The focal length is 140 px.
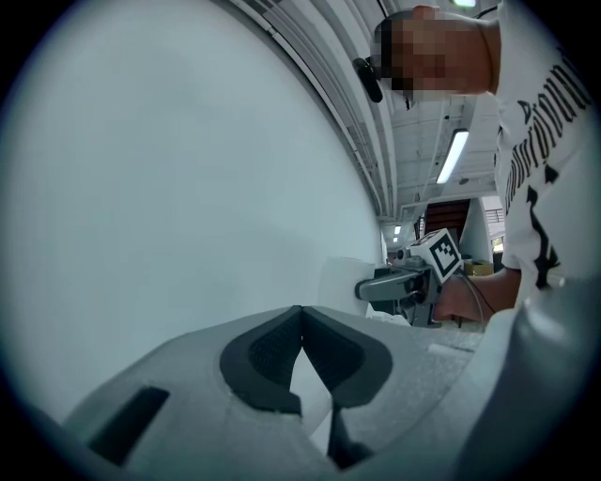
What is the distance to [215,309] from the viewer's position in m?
0.258

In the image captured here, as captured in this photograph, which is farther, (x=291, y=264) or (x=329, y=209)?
(x=329, y=209)

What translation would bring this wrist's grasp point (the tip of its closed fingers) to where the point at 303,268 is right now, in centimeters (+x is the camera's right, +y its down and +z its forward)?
(0.2, 6.2, 43.8)

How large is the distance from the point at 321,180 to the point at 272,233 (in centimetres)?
50.8

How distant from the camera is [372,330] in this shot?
0.205 feet

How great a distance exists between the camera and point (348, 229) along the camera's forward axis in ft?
3.717

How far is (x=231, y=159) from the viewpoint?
31.8 centimetres

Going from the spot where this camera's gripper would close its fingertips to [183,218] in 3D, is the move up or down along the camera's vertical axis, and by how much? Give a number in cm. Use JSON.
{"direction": "up", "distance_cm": 9.3}

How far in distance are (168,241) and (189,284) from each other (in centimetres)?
8.8

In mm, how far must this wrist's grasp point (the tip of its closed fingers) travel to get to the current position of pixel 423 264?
202

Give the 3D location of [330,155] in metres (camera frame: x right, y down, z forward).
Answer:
(0.213, -0.614, 0.944)

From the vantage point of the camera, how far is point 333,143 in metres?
1.070

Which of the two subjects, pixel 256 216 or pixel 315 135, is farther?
pixel 315 135

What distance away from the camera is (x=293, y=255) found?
0.503m

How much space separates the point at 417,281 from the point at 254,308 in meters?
0.362

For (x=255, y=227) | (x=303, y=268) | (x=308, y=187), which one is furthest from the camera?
(x=308, y=187)

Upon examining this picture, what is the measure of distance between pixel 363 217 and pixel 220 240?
1828 mm

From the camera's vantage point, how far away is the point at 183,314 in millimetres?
204

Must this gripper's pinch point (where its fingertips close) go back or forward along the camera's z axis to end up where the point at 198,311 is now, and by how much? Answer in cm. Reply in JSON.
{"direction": "forward", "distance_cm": 11.8}

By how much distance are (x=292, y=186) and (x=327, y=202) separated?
1.082 feet

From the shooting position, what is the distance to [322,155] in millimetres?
832

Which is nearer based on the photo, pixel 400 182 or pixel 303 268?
pixel 303 268

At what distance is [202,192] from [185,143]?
0.119 meters

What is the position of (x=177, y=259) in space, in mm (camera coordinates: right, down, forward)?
(-227, 39, 212)

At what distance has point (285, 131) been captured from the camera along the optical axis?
51.8 centimetres

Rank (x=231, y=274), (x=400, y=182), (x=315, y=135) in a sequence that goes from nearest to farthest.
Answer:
1. (x=231, y=274)
2. (x=315, y=135)
3. (x=400, y=182)

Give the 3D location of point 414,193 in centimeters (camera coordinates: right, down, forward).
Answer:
(262.4, -104.0, 268.8)
